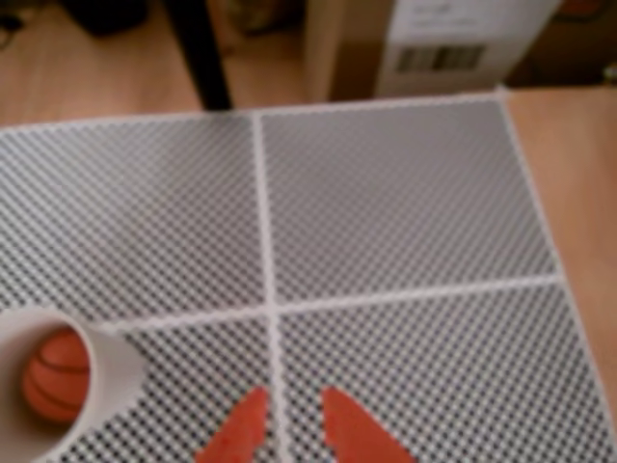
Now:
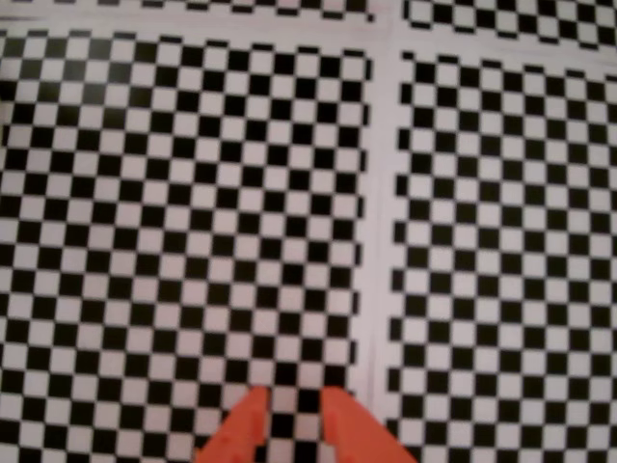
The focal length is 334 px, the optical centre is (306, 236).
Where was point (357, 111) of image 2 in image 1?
[258, 331]
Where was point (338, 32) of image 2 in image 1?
[249, 305]
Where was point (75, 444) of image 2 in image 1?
out of view
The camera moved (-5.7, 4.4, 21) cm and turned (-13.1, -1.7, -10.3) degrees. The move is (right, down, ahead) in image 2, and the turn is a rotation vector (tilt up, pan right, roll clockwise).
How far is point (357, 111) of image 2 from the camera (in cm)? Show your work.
In image 1: (258, 331)
Lens distortion: small
With the camera's turn undone = (258, 331) rotated by (13.1, 1.7, 10.3) degrees = (261, 244)
Shift in y = 244 - 111 = 133 px
Pixels from centre = 244 - 236 = 8 px
Depth = (focal length * move down - pixels from centre * move ahead) / shift = (334 * 4.4 - 8 * 21) / 133 = (1469.6 - 168) / 133 = 1301.6 / 133 = 9.8 cm
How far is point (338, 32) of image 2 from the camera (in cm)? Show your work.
In image 1: (249, 305)
Lens distortion: small
With the camera's turn undone = (249, 305) rotated by (13.1, 1.7, 10.3) degrees = (256, 218)
Shift in y = 218 - 32 = 186 px
Pixels from centre = 218 - 236 = -18 px
Depth = (focal length * move down - pixels from centre * move ahead) / shift = (334 * 4.4 - (-18) * 21) / 186 = (1469.6 - (-378)) / 186 = 1847.6 / 186 = 9.9 cm
